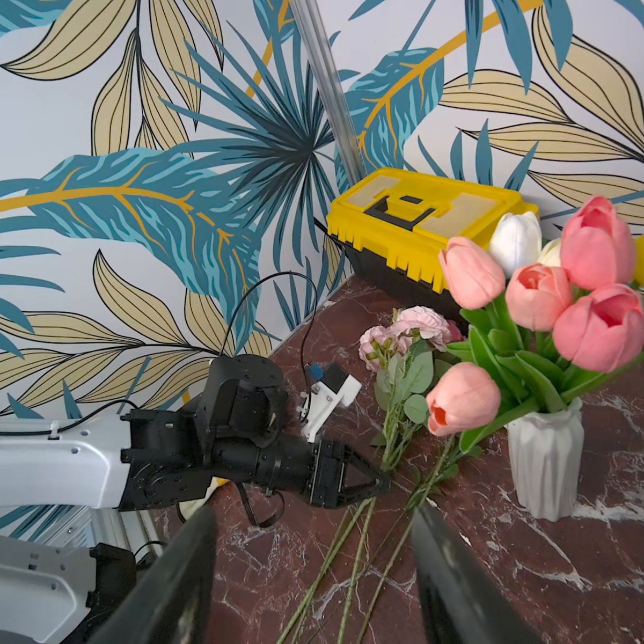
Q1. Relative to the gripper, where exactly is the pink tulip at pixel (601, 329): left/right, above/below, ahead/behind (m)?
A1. Right 0.139 metres, up 0.005 metres, forward 0.093 metres

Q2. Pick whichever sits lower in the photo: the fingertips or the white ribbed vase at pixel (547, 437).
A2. The fingertips

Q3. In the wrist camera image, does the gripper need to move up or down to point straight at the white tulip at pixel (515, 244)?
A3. Up

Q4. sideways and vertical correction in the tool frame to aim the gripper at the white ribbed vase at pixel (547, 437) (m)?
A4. Right 0.196 metres, down 0.132 metres

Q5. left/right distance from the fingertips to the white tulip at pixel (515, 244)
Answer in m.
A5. Right 0.134 metres

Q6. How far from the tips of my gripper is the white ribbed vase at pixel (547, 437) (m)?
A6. 0.291 metres

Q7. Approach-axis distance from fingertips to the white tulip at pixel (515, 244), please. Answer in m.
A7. 0.174 metres

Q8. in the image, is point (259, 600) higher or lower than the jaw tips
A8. Lower

